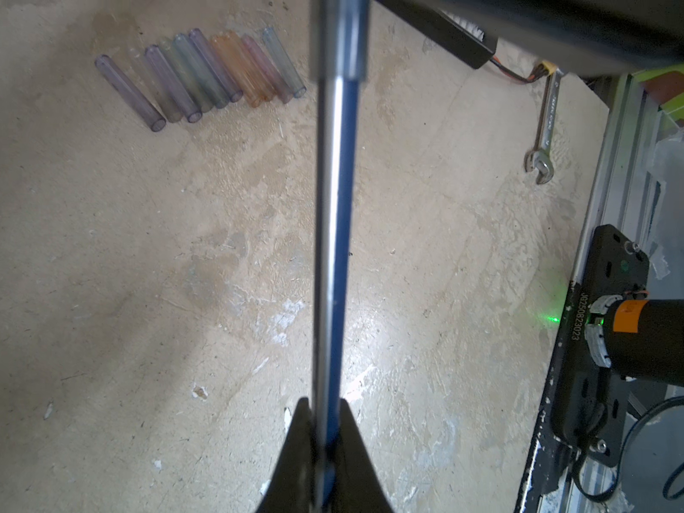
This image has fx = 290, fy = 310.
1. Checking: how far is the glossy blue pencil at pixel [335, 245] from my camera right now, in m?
approximately 0.055 m
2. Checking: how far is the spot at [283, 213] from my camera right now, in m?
approximately 0.193 m
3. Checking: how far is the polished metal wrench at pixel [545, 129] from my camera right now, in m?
approximately 0.301 m
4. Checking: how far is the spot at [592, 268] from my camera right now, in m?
approximately 0.294 m
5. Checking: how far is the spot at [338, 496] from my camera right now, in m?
approximately 0.069 m
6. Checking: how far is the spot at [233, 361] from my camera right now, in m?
approximately 0.170 m
